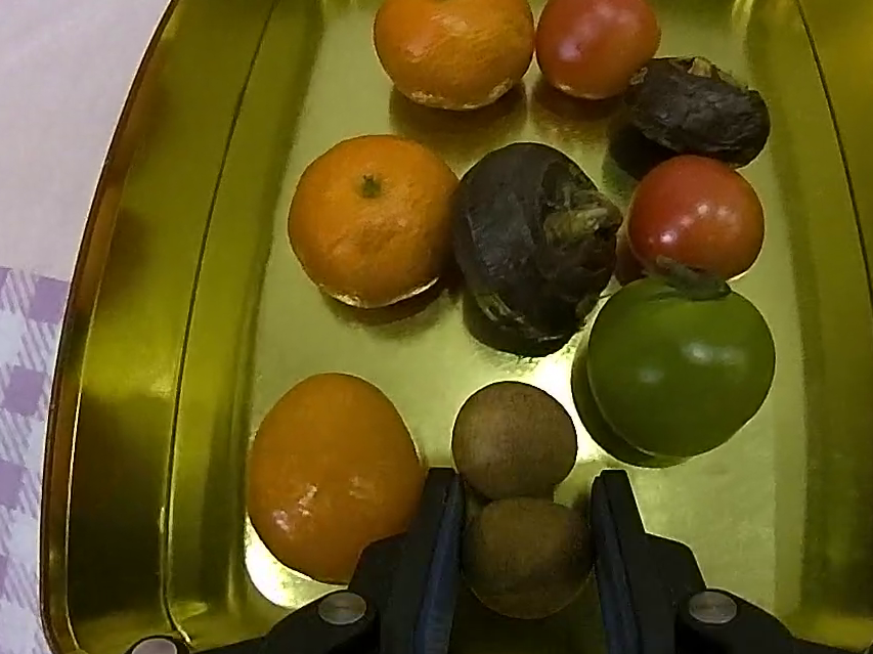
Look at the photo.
Can you estimate how wide the brown round fruit located at (513,433) actually is? Tell me briefly.
=> It measures about 1.0 inches.
How wide must the gripper open to fit around the green fruit located at (678,358)? Tell me briefly.
=> 1.4 inches or so.
Camera-to-gold tray range? Tell me briefly.
=> 5.2 inches.
What is the distance between the camera and the green fruit located at (678,358)? Tell me briefly.
=> 4.4 inches or so.
